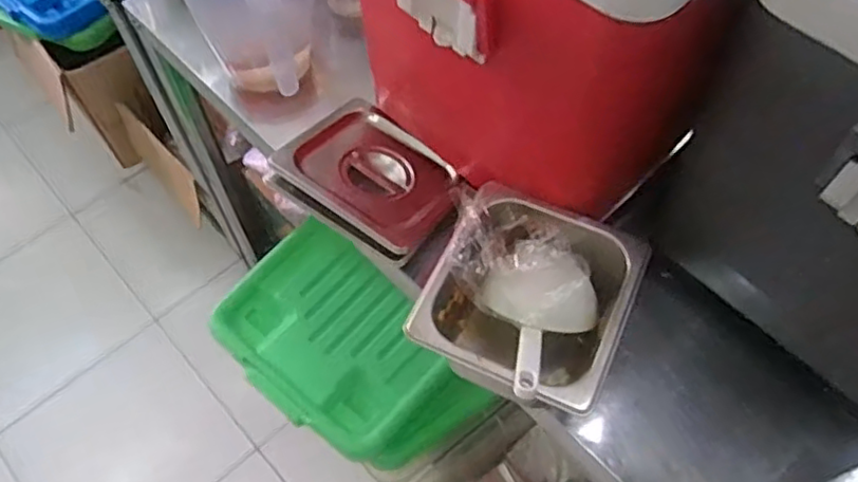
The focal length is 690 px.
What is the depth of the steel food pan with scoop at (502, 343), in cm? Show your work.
Edge pixels: (438, 261), (620, 339)
Physical span ≈ 17.5 cm
Span in pixels = √((620 − 438)² + (339 − 261)²) = 198 px
Depth = focal length × physical span / span in pixels = 690 × 17.5 / 198 = 61.0 cm
